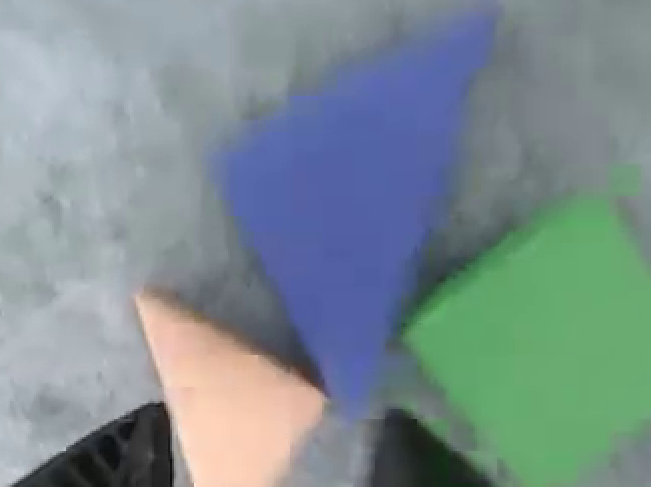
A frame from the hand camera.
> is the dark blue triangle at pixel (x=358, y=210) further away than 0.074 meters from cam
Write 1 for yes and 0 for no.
1
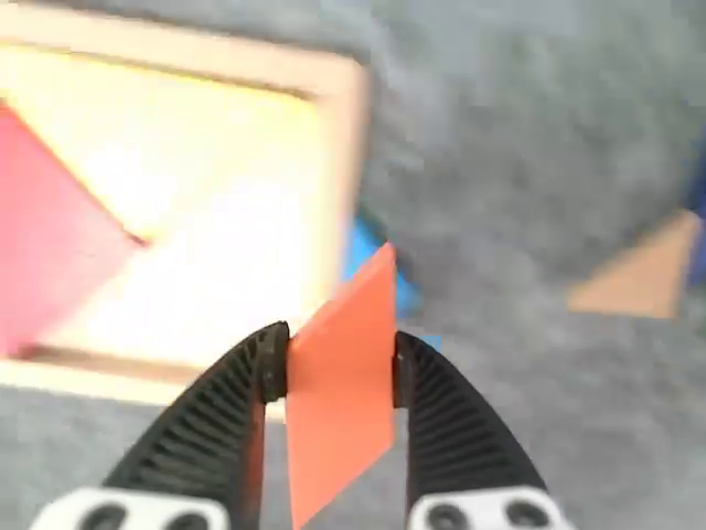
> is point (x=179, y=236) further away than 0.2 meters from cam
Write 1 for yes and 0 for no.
0
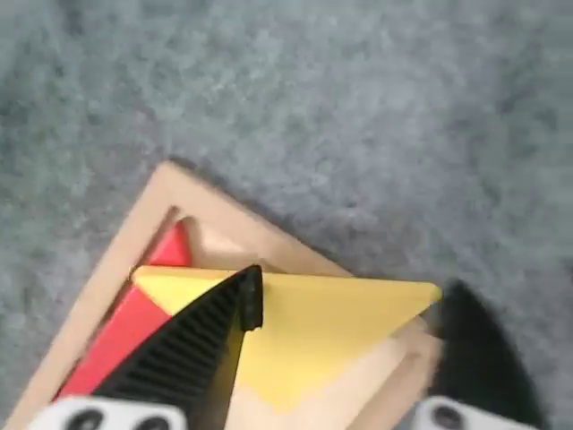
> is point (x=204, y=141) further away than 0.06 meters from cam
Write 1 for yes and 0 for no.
1
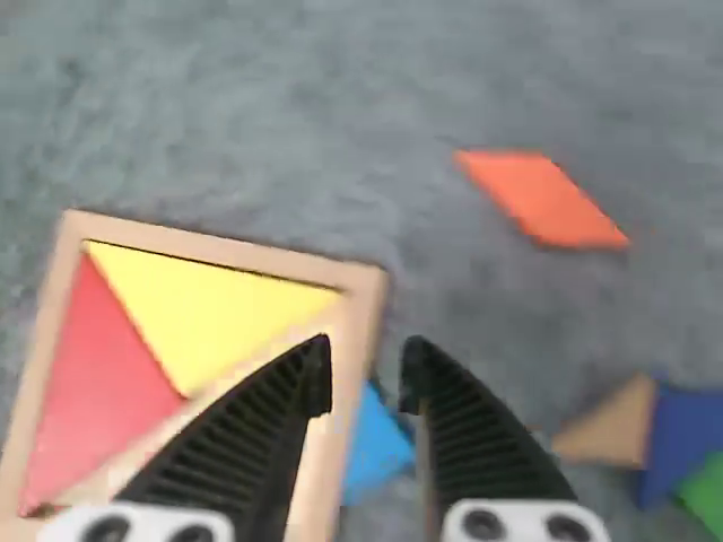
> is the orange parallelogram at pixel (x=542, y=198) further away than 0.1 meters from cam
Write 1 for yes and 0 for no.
1
